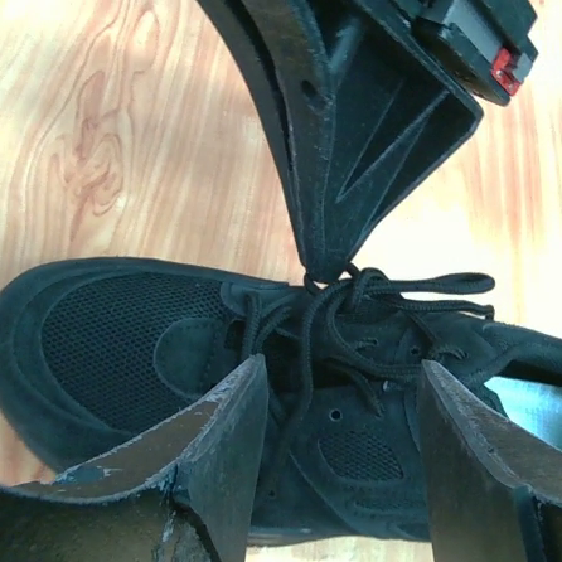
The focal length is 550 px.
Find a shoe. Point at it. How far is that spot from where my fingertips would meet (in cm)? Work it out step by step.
Where the fingertips would meet: at (342, 371), depth ≈ 14.9 cm
Shoe: at (112, 334), depth ≈ 18.3 cm
Forward = object depth − fingertip depth = 18.3 − 14.9 = 3.4 cm
Right of the fingertips ≈ -7.8 cm
Down from the fingertips ≈ -0.8 cm
Distance = √(forward² + right² + down²) = √(3.4² + (-7.8)² + (-0.8)²) = 8.5 cm
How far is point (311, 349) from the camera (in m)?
0.186
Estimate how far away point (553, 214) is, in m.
0.357
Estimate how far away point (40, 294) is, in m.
0.183
